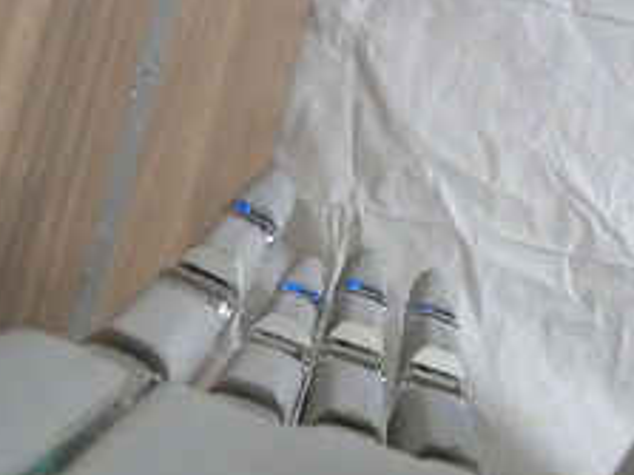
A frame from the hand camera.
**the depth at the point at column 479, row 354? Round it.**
Close to 49 cm.

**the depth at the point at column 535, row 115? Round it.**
Close to 52 cm.

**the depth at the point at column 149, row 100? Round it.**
Close to 29 cm.

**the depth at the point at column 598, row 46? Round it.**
Close to 52 cm.

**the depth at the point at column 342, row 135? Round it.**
Close to 53 cm.

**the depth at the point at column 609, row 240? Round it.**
Close to 50 cm.

